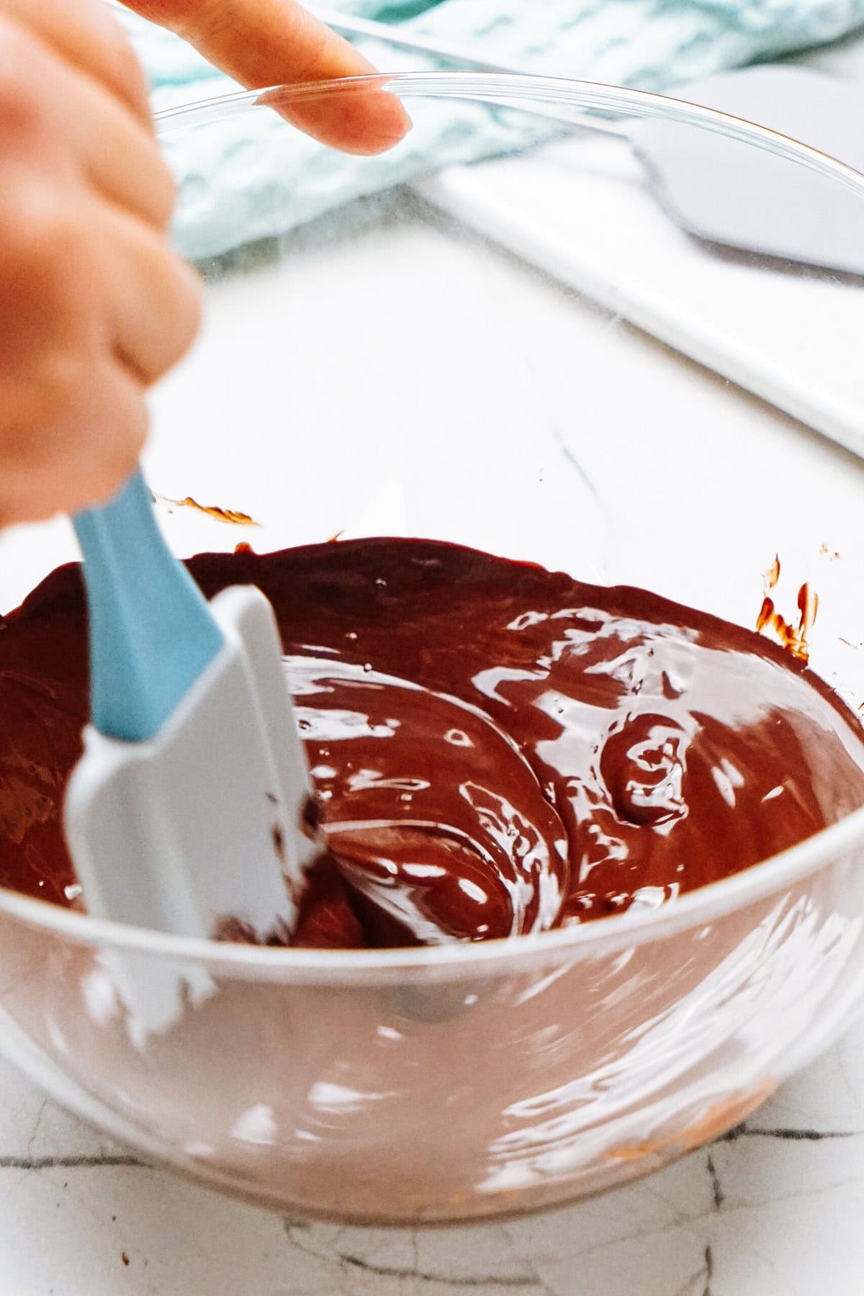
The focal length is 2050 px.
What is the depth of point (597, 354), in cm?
68.4
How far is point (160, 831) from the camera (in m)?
0.50
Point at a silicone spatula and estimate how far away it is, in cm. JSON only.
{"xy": [181, 741], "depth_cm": 50.5}
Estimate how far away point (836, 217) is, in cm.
62.7
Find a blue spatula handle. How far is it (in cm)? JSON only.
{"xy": [139, 617], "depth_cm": 49.6}
